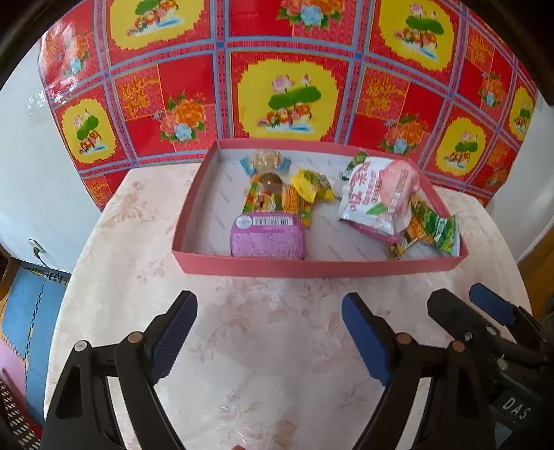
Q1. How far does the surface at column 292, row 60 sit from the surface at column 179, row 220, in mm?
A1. roughly 200 millimetres

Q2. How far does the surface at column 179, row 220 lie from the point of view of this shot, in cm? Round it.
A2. That's 16 centimetres.

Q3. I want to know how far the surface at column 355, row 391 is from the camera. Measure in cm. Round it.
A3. Approximately 11 centimetres.

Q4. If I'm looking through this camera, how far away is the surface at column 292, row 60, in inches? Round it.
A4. Roughly 7 inches from the viewpoint.

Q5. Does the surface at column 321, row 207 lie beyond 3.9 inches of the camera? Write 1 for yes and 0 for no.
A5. 1

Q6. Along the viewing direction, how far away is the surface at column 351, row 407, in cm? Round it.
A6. Estimated at 10 centimetres.

